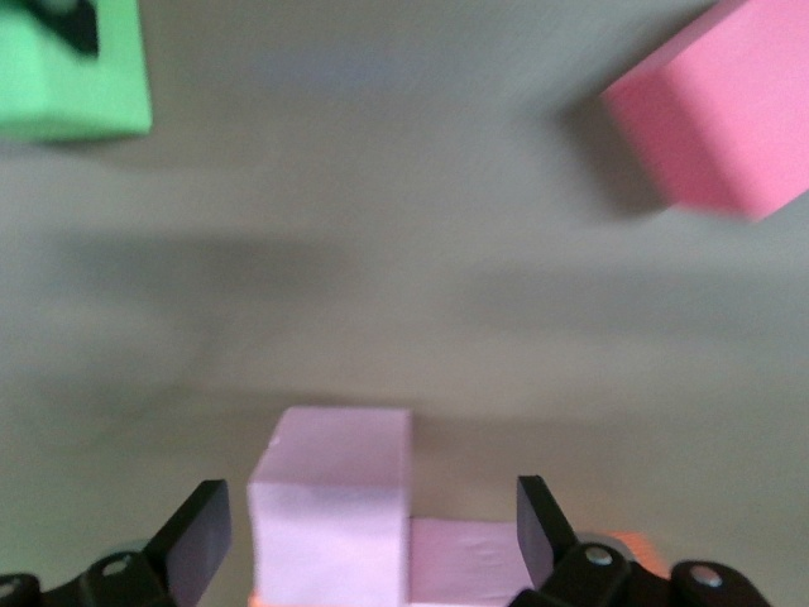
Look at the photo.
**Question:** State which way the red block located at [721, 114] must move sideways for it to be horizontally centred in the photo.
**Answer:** left

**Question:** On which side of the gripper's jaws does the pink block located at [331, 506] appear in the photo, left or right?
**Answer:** left

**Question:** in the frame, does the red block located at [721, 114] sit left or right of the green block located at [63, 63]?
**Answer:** right

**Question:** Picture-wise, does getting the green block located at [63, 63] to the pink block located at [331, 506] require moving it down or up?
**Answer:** down

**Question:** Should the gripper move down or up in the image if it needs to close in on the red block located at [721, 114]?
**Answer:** up

